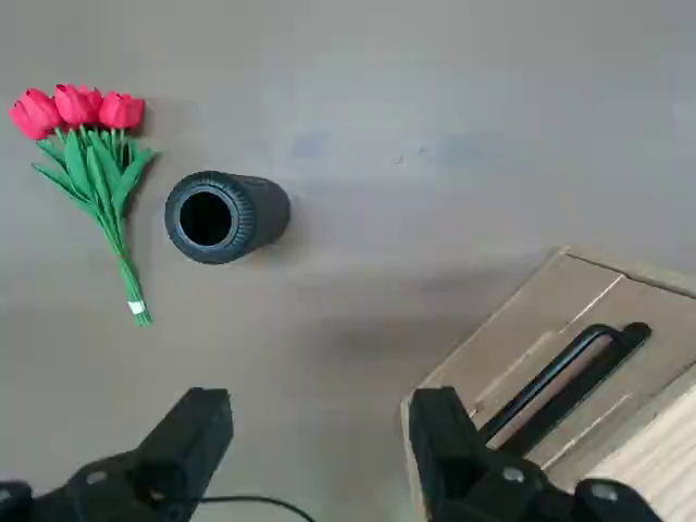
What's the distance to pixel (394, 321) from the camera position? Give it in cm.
62.5 centimeters
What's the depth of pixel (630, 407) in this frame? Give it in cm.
31.4 centimeters
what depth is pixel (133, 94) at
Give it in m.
0.590 meters
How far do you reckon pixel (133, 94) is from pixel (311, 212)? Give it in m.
0.302 meters
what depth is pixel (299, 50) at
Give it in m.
0.568 meters
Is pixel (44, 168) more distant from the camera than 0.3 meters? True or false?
true
